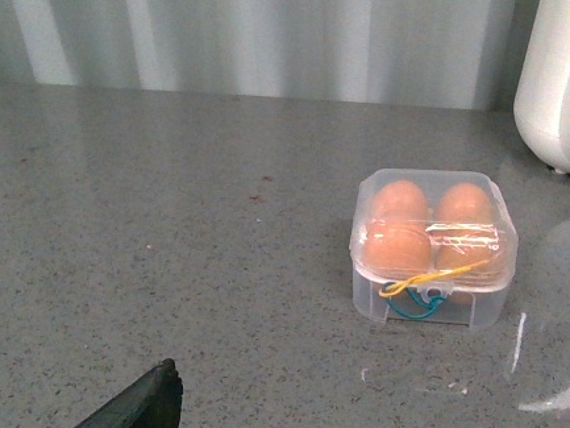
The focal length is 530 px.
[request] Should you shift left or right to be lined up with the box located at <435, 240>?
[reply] right
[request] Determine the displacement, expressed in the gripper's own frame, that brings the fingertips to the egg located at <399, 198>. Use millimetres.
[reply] 26 millimetres to the right, 64 millimetres down, 247 millimetres forward
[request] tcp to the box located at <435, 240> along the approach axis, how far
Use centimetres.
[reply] 19.8 centimetres
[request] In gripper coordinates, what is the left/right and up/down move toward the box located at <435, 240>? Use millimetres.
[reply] 43 millimetres to the right, 71 millimetres down
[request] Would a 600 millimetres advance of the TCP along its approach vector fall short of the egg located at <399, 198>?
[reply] no
